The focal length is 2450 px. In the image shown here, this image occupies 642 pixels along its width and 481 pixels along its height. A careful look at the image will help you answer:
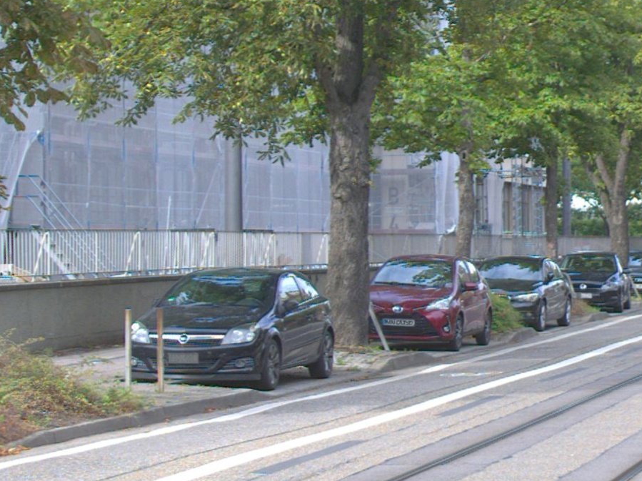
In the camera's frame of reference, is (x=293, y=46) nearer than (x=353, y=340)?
Yes

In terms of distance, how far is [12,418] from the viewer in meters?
20.4

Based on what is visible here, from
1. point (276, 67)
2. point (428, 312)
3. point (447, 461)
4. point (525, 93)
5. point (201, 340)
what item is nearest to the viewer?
point (447, 461)

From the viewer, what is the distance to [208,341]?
28.1 m

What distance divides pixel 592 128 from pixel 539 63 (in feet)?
25.4

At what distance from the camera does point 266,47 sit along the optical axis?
107ft

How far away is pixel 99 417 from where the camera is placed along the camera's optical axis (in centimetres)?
2233

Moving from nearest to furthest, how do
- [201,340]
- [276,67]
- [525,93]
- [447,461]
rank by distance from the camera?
[447,461]
[201,340]
[276,67]
[525,93]

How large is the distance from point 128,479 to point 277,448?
96.0 inches

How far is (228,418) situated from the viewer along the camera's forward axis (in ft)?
76.7

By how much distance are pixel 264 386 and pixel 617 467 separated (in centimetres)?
1063

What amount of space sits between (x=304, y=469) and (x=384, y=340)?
58.9 ft

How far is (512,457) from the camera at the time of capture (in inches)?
692

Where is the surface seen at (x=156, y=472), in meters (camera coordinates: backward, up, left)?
(-17.30, -1.62, 1.16)

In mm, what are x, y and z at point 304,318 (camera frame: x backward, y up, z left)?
(-29105, -923, 194)

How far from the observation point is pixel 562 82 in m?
53.8

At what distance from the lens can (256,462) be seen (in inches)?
687

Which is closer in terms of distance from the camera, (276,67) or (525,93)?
(276,67)

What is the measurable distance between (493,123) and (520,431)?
24.6m

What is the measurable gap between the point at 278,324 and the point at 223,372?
85 centimetres

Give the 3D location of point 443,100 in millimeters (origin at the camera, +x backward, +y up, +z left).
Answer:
(-42570, 2432, -2120)

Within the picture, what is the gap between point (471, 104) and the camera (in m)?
46.8

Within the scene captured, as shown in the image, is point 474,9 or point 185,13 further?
point 474,9
